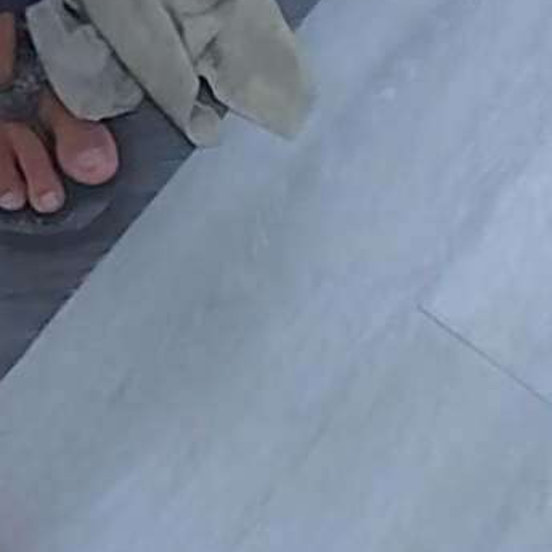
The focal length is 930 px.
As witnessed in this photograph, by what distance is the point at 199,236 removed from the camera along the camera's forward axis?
1.674ft

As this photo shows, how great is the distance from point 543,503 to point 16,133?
0.334 metres

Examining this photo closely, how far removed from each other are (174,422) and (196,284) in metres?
0.074

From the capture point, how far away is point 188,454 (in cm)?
48.1

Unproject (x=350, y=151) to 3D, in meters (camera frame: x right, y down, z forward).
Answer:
(0.042, -0.069, 0.518)

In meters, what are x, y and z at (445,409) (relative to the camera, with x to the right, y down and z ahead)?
(0.088, 0.070, 0.479)

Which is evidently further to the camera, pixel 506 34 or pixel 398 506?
pixel 506 34

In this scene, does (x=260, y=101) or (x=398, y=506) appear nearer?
(x=398, y=506)

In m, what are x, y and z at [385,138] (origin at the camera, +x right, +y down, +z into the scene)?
(0.062, -0.077, 0.519)

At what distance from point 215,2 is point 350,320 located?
0.195m

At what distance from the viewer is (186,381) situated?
19.29 inches

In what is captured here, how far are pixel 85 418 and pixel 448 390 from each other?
0.191 metres

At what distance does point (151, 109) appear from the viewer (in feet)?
1.728

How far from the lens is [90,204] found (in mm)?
510

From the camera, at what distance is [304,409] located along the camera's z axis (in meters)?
0.482

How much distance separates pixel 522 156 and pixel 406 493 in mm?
196

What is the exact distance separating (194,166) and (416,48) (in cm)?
14.4

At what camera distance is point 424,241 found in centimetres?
50.1

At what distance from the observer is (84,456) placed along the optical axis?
0.486m

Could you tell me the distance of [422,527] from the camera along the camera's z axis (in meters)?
0.465
